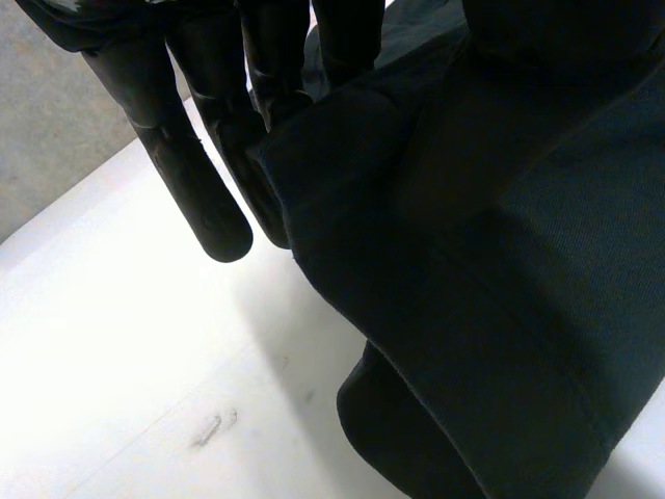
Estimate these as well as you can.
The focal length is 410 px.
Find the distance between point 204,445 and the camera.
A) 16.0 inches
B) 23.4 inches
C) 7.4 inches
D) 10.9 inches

C

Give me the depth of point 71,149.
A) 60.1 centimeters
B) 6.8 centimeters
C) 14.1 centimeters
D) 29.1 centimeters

A

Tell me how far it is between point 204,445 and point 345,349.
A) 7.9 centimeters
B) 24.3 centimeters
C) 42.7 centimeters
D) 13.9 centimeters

A

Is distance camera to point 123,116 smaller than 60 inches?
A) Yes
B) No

A

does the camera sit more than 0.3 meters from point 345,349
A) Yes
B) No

B

